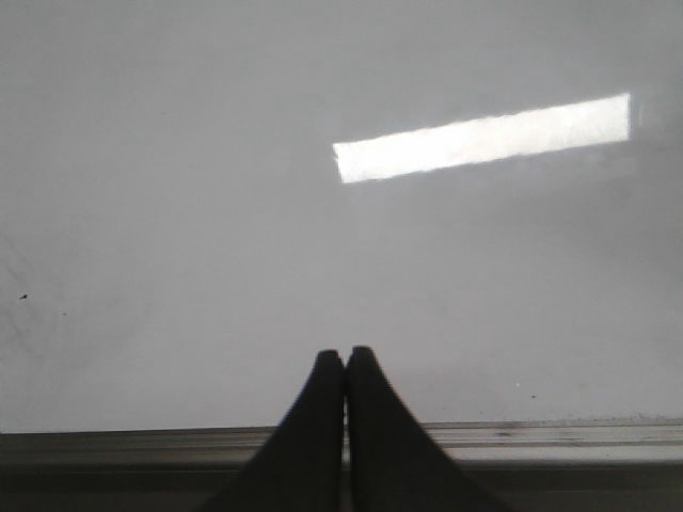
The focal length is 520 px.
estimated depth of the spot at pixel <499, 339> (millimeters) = 265
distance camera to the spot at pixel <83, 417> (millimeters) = 305
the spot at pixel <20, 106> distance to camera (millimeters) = 387
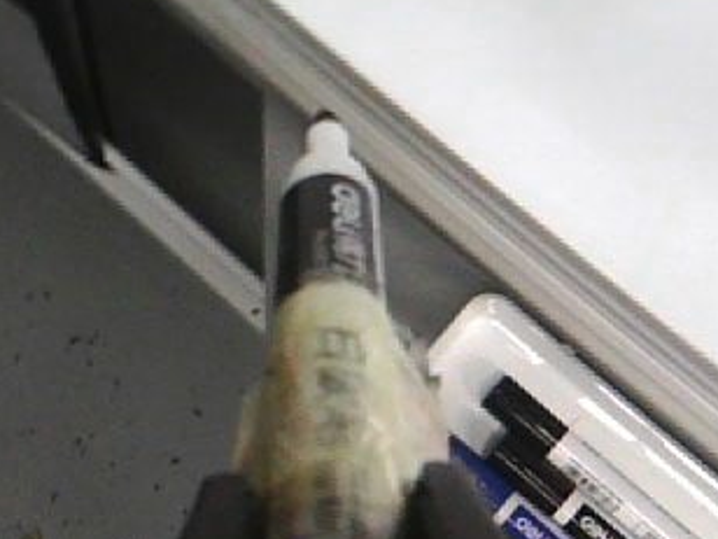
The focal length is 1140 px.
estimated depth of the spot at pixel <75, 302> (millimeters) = 1151
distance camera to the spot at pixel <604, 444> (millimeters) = 426
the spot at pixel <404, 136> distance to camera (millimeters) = 300
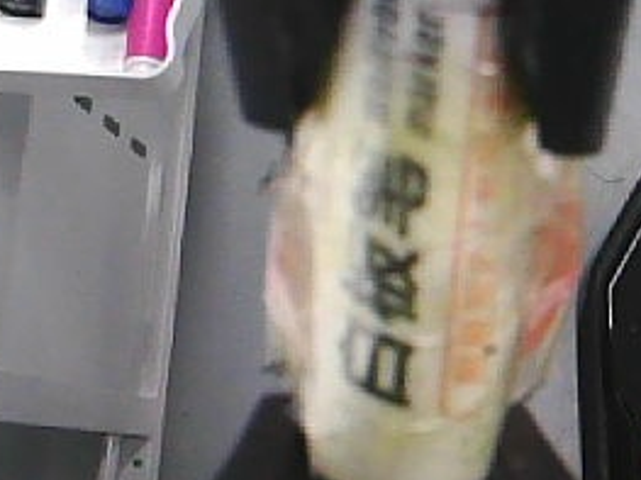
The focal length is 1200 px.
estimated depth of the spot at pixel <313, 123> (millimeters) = 91
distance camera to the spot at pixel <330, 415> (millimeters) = 100
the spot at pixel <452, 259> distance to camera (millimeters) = 90
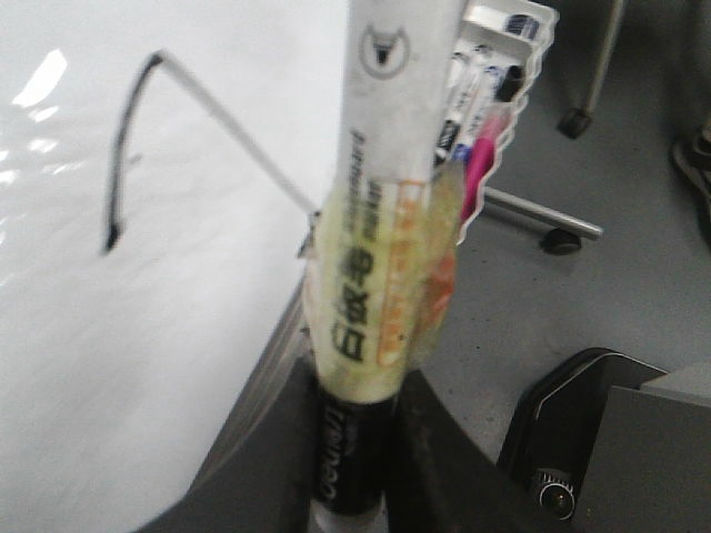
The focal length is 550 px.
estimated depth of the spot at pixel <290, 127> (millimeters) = 231
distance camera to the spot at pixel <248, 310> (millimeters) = 226
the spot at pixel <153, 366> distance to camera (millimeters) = 201
